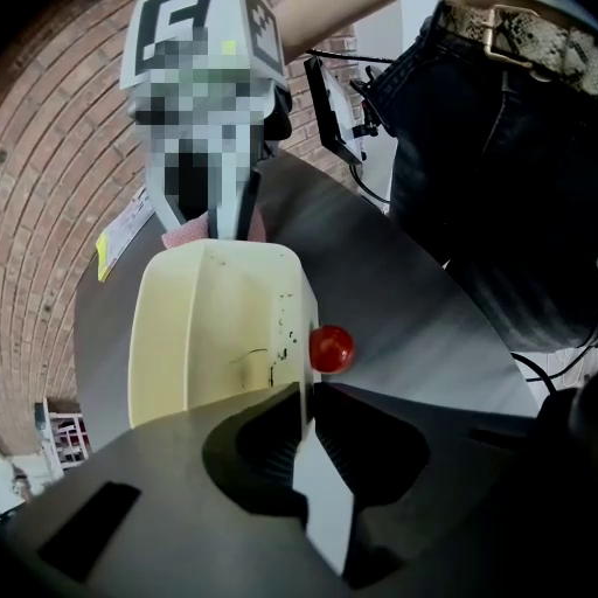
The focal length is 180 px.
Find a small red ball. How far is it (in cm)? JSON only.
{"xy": [331, 343], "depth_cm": 11.1}
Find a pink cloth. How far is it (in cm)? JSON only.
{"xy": [195, 229], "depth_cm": 10.1}
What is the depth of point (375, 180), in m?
0.834
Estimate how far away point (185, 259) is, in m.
0.109
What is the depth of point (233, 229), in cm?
11.0
